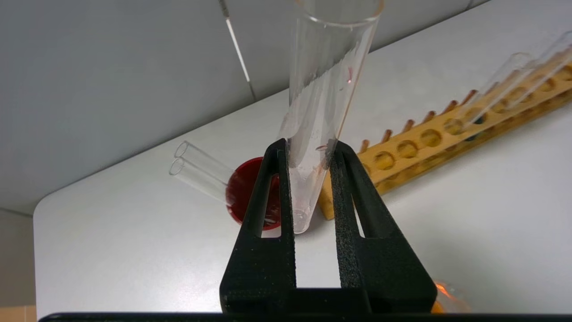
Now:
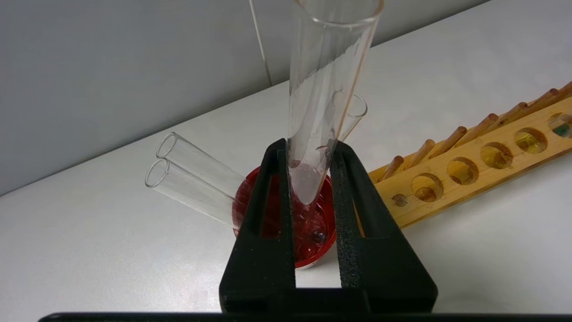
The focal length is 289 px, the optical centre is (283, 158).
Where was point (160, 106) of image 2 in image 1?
[169, 121]
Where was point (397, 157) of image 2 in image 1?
hidden
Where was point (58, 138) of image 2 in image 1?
[92, 149]
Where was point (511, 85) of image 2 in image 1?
[442, 95]
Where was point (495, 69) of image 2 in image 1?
[430, 82]
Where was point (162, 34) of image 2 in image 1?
[171, 69]
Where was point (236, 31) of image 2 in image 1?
[225, 63]
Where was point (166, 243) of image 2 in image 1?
[178, 226]
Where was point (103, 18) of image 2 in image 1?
[130, 62]
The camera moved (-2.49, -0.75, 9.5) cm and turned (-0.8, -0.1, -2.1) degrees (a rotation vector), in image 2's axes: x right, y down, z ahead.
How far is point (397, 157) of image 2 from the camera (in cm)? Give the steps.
Match in image 1: hidden, so can't triangulate
Estimated depth ~ 23.7 cm
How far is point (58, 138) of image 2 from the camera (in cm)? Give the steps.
Match in image 1: (92, 149)
Lens distortion: small
Corrected for the turn = (92, 149) rotated by (0.8, 0.1, 2.1) degrees = (93, 138)
Disparity in x = 93 - 58 = 35 px
Pixels from centre = 93 - 283 = -190 px
Depth = (focal length * move right - pixels from centre * move ahead) / disparity = (289 * (-2.49) - (-190) * 9.5) / 35 = (-719.61 - (-1805)) / 35 = 1085.39 / 35 = 31.0 cm
